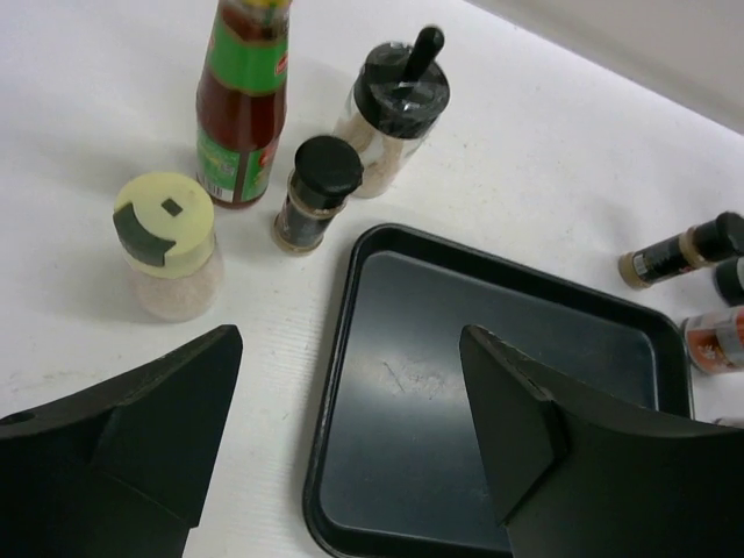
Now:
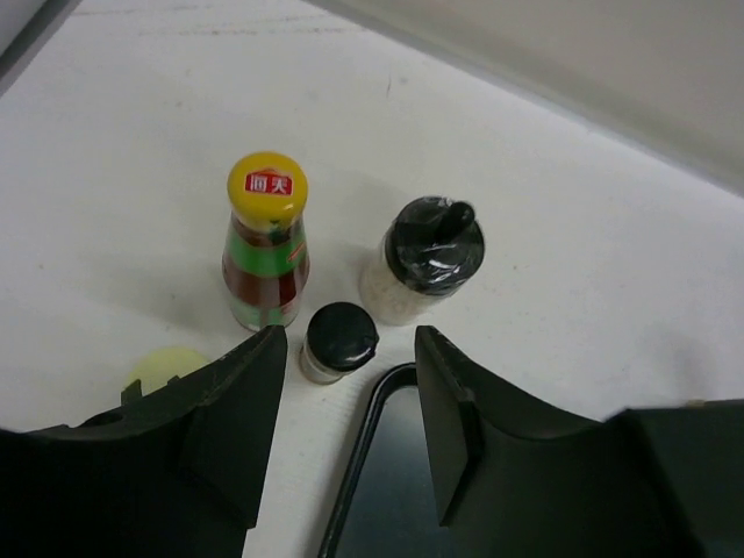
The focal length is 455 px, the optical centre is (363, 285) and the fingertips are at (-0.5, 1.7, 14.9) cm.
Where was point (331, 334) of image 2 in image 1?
[319, 161]
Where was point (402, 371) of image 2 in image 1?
[378, 233]
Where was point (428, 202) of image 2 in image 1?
[392, 47]
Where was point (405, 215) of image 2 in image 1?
[373, 59]
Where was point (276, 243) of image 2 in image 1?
[268, 36]
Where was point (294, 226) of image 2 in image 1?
[284, 23]
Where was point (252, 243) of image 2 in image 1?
[243, 35]
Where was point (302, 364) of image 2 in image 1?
[282, 225]
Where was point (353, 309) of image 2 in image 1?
[338, 141]
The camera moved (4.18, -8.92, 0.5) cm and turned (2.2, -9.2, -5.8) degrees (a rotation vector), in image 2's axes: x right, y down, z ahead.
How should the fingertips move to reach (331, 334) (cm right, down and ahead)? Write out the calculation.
Match in image 1: (319, 161)
Lens distortion: small
Corrected for the turn = (319, 161) rotated by (-2.2, 9.2, 5.8) degrees = (404, 180)
Disparity in y = 180 - 334 = -154 px
Pixels from centre = 180 - 285 = -105 px
Depth = (focal length * move down - pixels from centre * move ahead) / disparity = (455 * (-8.92) - (-105) * 0.5) / (-154) = (-4058.6 - (-52.5)) / (-154) = -4006.1 / (-154) = 26.0 cm
Right of the camera = (x - centre x) * depth / focal length = (331 - 363) * 26.0 / 455 = -1.8 cm
Down from the camera = (y - centre y) * depth / focal length = (334 - 285) * 26.0 / 455 = 2.8 cm
Offset = (right, down, depth) - fingertips = (-1.8, 2.8, 26.0) - (-0.5, 1.7, 14.9) = (-1.3, 1.1, 11.1) cm
Is that point where the fingertips would close? no
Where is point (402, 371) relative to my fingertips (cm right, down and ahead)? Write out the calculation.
Match in image 1: (378, 233)
Lens distortion: small
Corrected for the turn = (378, 233) rotated by (-2.2, 9.2, 5.8) degrees = (456, 255)
Disparity in y = 255 - 371 = -116 px
Pixels from centre = 255 - 285 = -30 px
Depth = (focal length * move down - pixels from centre * move ahead) / disparity = (455 * (-8.92) - (-30) * 0.5) / (-116) = (-4058.6 - (-15)) / (-116) = -4043.6 / (-116) = 34.9 cm
Right of the camera = (x - centre x) * depth / focal length = (402 - 363) * 34.9 / 455 = 3.0 cm
Down from the camera = (y - centre y) * depth / focal length = (371 - 285) * 34.9 / 455 = 6.6 cm
Offset = (right, down, depth) - fingertips = (3.0, 6.6, 34.9) - (-0.5, 1.7, 14.9) = (3.5, 4.9, 20.0) cm
Is that point where the fingertips would close? no
